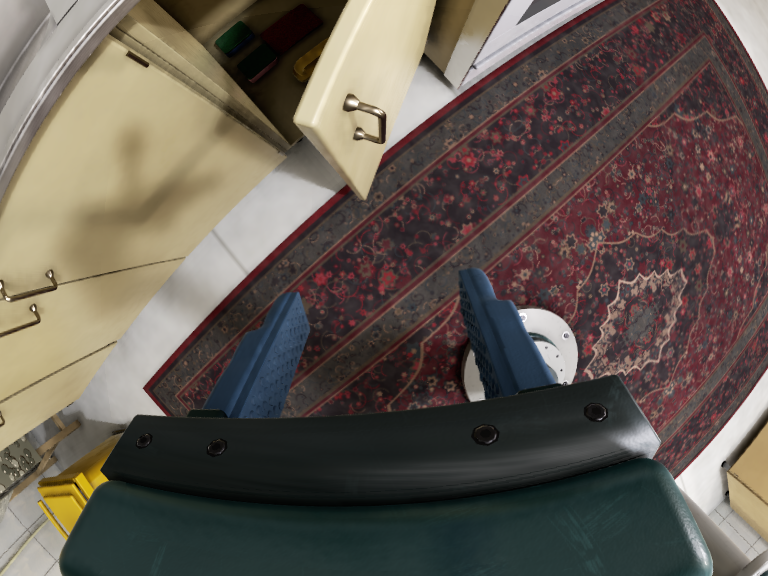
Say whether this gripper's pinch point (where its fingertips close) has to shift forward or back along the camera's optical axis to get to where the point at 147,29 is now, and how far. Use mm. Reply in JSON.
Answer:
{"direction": "forward", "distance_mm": 82}

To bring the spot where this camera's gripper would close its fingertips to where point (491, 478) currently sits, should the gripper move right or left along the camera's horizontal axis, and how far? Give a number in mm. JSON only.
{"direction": "right", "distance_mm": 18}

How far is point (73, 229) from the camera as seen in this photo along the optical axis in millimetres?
367

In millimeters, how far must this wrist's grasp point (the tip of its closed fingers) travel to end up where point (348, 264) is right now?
855

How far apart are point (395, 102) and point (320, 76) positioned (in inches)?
19.45

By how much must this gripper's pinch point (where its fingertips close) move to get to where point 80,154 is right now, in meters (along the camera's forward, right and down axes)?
(0.128, -0.335, -0.154)

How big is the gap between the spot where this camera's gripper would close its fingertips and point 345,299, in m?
0.870

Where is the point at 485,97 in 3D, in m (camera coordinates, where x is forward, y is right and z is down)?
(0.917, 0.294, -0.552)

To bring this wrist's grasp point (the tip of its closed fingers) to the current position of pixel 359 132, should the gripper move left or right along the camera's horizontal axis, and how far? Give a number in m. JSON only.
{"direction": "left", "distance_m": 0.024}

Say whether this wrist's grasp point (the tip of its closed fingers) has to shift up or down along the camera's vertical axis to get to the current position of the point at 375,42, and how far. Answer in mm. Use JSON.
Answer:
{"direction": "up", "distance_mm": 213}

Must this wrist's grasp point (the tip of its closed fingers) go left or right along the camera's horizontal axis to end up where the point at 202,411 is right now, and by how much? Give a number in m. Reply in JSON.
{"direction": "left", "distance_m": 0.047}

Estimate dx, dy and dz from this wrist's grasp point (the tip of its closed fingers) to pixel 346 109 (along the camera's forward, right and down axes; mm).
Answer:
(101, -27, -143)

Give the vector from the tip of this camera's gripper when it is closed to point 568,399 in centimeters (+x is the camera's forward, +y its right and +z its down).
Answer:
(-9.4, 3.5, 1.5)

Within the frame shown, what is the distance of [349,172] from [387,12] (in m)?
0.208

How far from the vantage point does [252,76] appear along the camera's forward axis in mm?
771

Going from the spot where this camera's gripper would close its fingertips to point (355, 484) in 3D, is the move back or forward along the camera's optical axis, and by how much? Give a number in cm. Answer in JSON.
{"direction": "back", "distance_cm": 10.2}

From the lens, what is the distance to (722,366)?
1077 mm

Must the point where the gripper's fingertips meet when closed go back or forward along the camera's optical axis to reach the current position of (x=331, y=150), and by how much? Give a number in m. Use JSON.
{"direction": "forward", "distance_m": 0.129}

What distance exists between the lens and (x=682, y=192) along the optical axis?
37.62 inches

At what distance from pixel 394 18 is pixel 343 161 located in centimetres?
15.8
